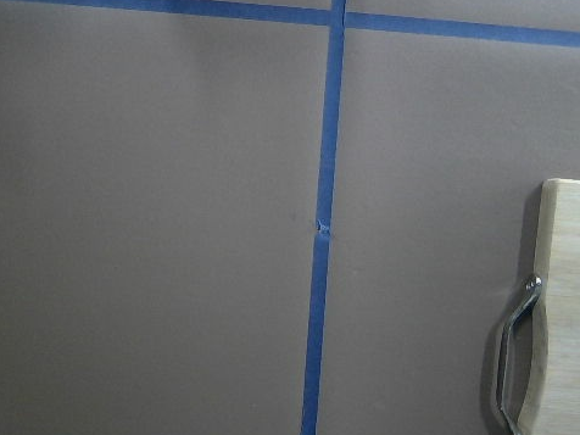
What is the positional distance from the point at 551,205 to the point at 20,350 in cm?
34.6

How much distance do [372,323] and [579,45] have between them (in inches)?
8.85

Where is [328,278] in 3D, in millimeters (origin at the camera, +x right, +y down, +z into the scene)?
(25, 39, 365)

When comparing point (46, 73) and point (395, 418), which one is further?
point (395, 418)

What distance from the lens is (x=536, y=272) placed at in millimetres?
371

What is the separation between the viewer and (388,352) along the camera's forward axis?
36.9cm

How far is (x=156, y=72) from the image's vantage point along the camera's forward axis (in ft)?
1.156

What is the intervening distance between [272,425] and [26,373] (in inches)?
6.28

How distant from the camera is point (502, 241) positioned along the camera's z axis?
37.4 cm

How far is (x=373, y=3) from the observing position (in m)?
0.363

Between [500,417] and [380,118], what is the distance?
21.0 centimetres

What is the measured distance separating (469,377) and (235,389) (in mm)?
153

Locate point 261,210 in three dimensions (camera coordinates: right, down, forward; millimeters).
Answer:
(-18, -5, 360)

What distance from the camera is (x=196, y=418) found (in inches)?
14.17

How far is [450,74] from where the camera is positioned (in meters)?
0.368

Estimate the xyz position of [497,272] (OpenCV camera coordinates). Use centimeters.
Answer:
(13.5, 3.6, 37.4)

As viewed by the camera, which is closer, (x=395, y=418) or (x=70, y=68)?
(x=70, y=68)

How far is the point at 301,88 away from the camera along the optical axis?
1.182 ft

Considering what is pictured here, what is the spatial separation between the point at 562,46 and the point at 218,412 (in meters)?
0.324

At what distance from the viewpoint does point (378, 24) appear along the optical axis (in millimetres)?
364
